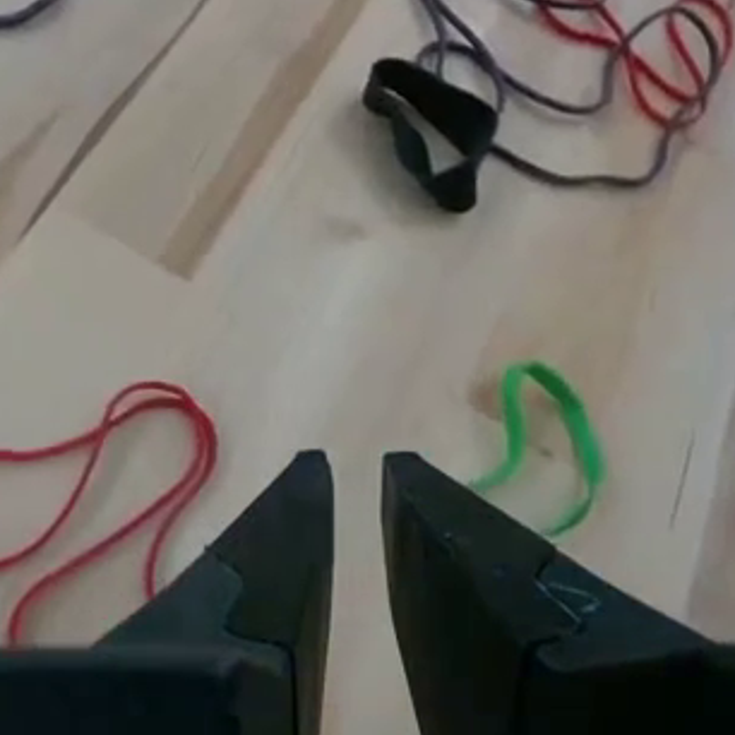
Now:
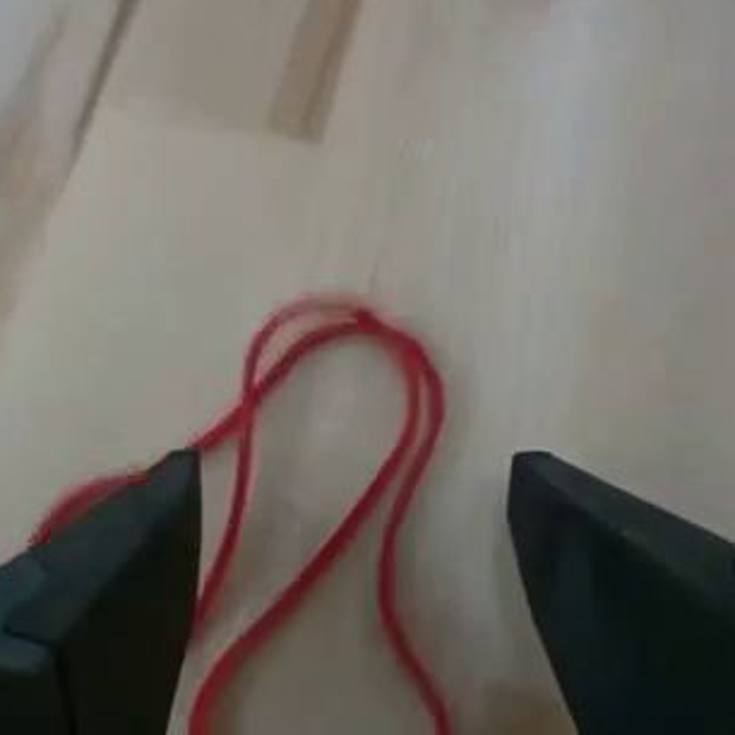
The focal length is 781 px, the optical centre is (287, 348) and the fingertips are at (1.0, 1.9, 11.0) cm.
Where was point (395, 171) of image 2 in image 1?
[228, 317]
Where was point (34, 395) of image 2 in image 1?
out of view
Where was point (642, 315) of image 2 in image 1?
[335, 446]
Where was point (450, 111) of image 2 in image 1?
[271, 291]
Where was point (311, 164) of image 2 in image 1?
[179, 295]
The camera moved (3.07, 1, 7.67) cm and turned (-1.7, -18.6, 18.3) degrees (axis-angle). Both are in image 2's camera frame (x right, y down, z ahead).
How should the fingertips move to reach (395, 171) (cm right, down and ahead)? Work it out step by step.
Same point in image 1: (228, 317)
Lens distortion: small
With the camera's turn undone = (228, 317) rotated by (1.7, 18.6, -18.3) degrees = (471, 272)
Shift in y = 272 - 171 = 101 px
Pixels from centre = 272 - 348 = -76 px
Depth = (focal length * move down - pixels from centre * move ahead) / shift = (781 * 1 - (-76) * 7.67) / 101 = (781 - (-582.92)) / 101 = 1363.92 / 101 = 13.5 cm
Right of the camera = (x - centre x) * depth / focal length = (395 - 287) * 13.5 / 781 = 1.9 cm
Down from the camera = (y - centre y) * depth / focal length = (171 - 348) * 13.5 / 781 = -3.1 cm
Offset = (right, down, depth) - fingertips = (1.9, -3.1, 13.5) - (1.0, 1.9, 11.0) = (0.9, -5.0, 2.5) cm
Would closing now pinch that exact spot? no
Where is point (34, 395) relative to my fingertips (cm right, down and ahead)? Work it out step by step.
Same point in image 1: out of view, so can't triangulate
Estimated depth: about 12.7 cm
Right of the camera = (x - centre x) * depth / focal length = (34 - 287) * 12.7 / 781 = -4.1 cm
Down from the camera = (y - centre y) * depth / focal length = (395 - 348) * 12.7 / 781 = 0.8 cm
Offset = (right, down, depth) - fingertips = (-4.1, 0.8, 12.7) - (1.0, 1.9, 11.0) = (-5.1, -1.1, 1.7) cm
Would closing now pinch that exact spot? no
